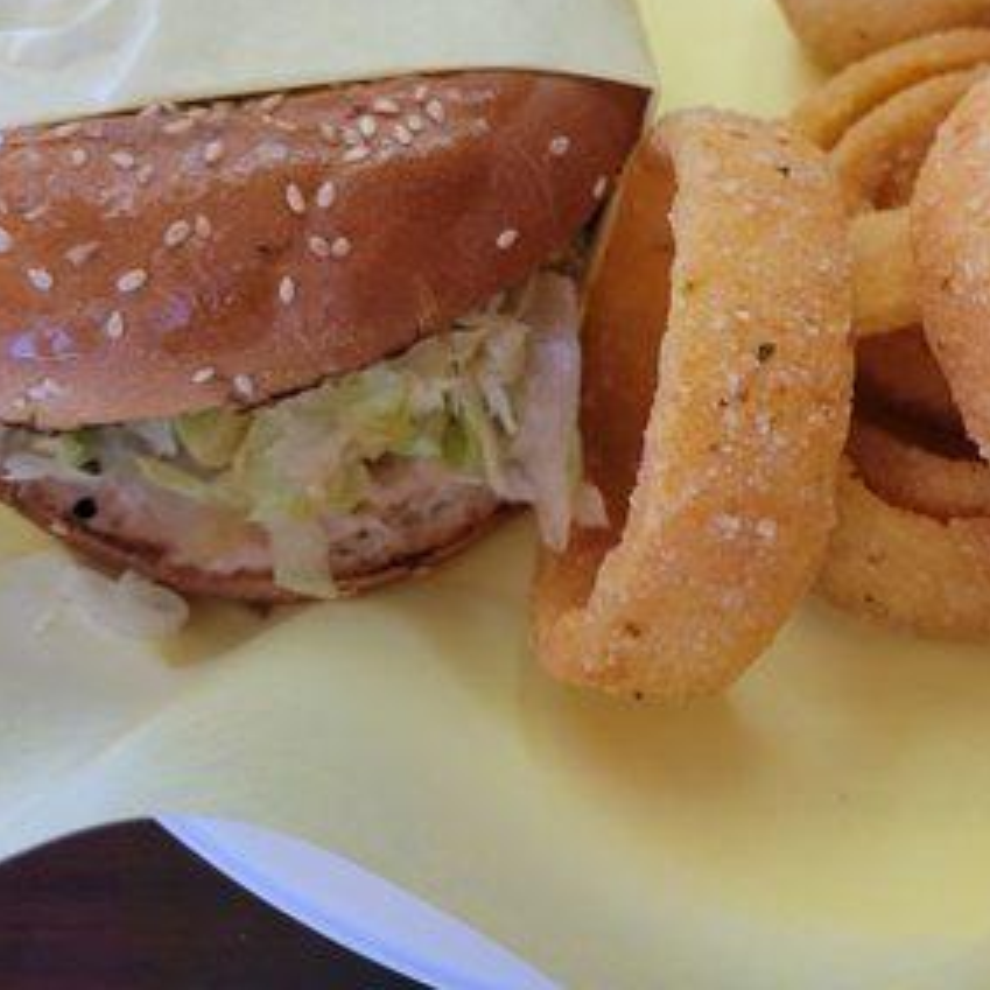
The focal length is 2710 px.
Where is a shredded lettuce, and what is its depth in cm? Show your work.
Pixel: (358, 428)
Endpoints: (8, 477), (575, 400)
Apparent span = √((575 − 8)² + (477 − 400)²) = 572 px
Real span ≈ 7.9 cm
Depth = focal length × real span / apparent span = 2710 × 7.9 / 572 = 37.4 cm
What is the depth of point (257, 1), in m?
0.369
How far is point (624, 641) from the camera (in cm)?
34.6
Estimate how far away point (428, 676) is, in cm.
36.7
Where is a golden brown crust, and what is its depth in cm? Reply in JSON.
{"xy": [215, 243], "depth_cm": 35.2}
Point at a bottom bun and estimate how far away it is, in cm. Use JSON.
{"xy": [250, 578], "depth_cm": 38.2}
